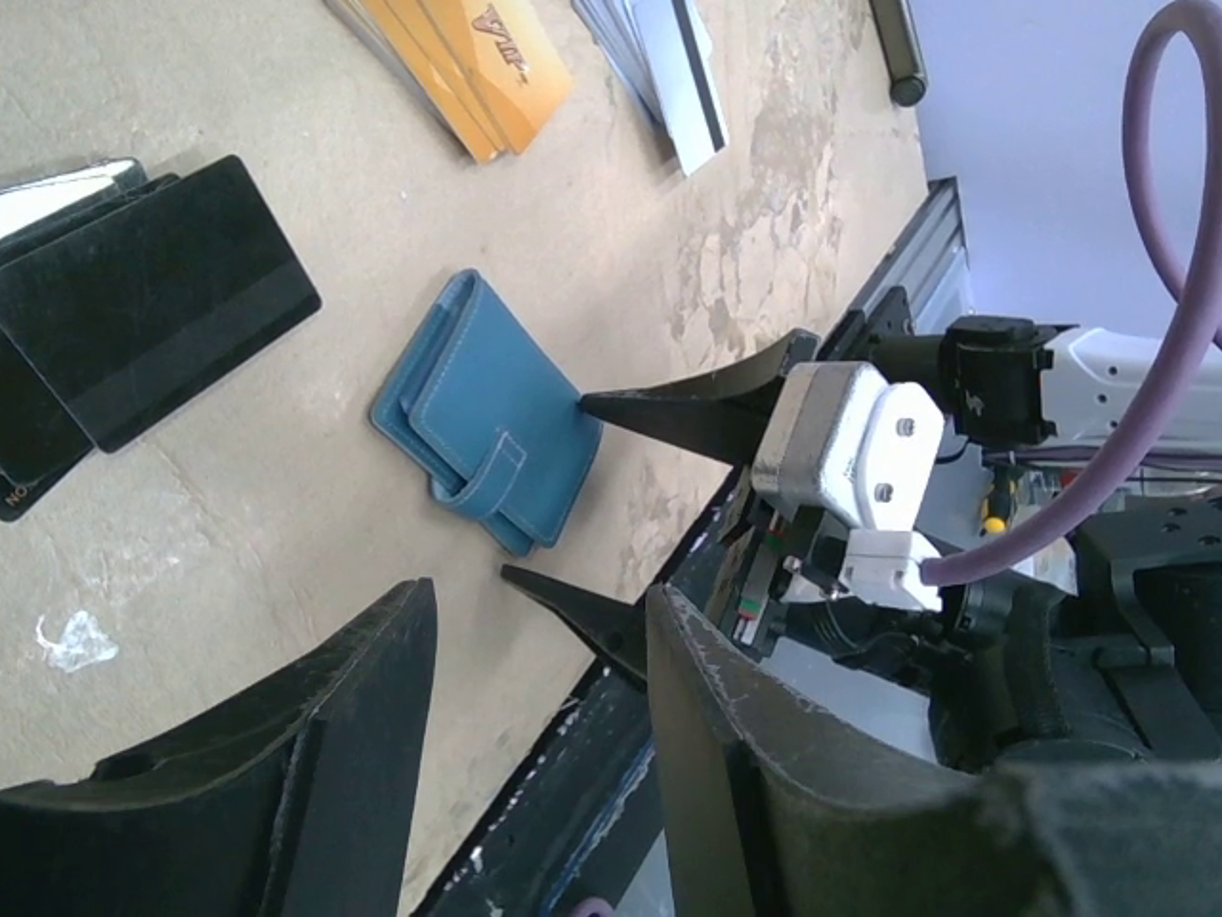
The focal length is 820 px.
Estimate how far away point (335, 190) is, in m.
0.29
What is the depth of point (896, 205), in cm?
71.6
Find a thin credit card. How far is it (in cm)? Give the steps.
Position in the image: (155, 297)
Endpoints: (39, 370), (278, 226)
Span in the image = √((278 - 39)² + (370 - 226)²) = 279 px
Physical span ≈ 8.2 cm
Distance from the camera = focal length · physical span / span in the image = 820 · 8.2 / 279 = 24.1 cm
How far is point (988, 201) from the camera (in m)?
0.81
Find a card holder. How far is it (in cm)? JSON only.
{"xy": [476, 405], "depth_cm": 33.2}
